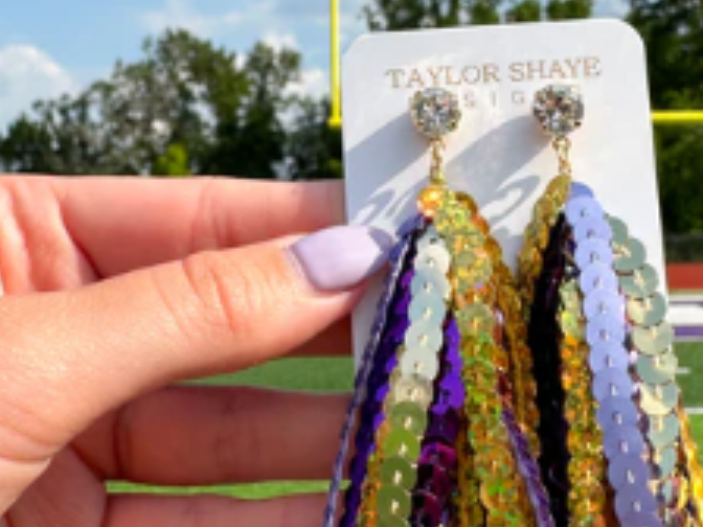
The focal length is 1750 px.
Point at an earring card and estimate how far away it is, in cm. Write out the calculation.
Pixel: (500, 123)
Edge pixels: (343, 133), (651, 120)
Apparent span = sqrt((651 - 343)**2 + (133 - 120)**2) = 308 px
Physical span ~ 5.1 cm
Depth = focal length * physical span / apparent span = 1750 * 5.1 / 308 = 29.0 cm
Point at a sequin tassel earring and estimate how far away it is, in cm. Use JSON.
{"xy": [437, 459], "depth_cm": 27.3}
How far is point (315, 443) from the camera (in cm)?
33.2
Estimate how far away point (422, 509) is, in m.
0.27
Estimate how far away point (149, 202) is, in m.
0.32
